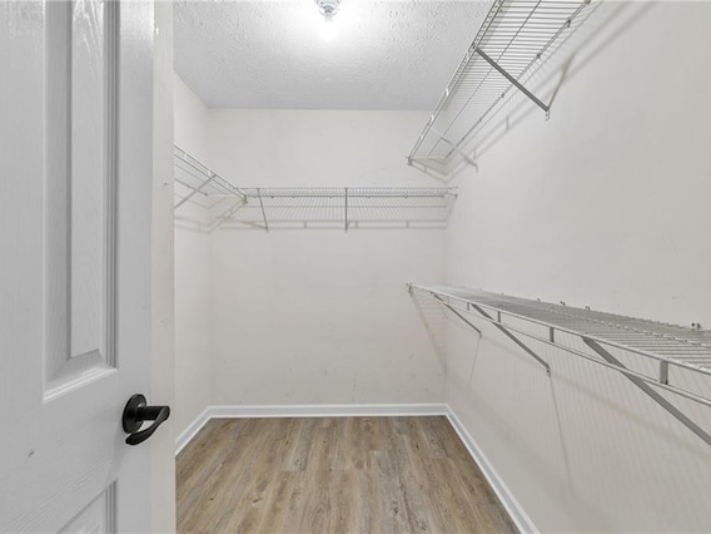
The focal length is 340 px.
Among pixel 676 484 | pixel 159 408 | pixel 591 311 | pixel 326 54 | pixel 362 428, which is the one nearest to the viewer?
pixel 159 408

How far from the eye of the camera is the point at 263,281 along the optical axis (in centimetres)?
269

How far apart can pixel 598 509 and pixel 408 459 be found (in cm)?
116

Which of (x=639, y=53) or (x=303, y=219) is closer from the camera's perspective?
(x=639, y=53)

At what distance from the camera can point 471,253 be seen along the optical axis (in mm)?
2134

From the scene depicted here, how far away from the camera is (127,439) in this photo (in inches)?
21.5

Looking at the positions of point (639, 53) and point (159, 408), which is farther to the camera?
point (639, 53)

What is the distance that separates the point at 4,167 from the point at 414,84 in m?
2.35

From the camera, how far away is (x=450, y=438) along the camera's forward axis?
230cm

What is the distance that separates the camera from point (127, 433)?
0.57 meters

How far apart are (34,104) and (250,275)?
7.65 feet

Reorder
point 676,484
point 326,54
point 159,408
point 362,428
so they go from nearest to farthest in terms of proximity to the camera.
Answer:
1. point 159,408
2. point 676,484
3. point 326,54
4. point 362,428

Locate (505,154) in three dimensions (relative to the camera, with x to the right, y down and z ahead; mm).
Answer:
(729, -546, 1653)

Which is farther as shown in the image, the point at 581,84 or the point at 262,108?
the point at 262,108

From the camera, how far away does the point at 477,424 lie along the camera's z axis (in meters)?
2.06

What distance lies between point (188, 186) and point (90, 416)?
1.94 m

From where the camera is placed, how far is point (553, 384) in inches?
49.9

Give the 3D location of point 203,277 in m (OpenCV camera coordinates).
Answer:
(-1.13, 0.08, 2.54)

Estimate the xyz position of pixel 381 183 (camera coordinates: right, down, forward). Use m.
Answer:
(0.20, -0.66, 2.68)

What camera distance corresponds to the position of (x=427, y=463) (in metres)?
2.01

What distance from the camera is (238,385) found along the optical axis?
266 cm

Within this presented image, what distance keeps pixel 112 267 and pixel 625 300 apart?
1.23 m

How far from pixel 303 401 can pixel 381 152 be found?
6.72 ft
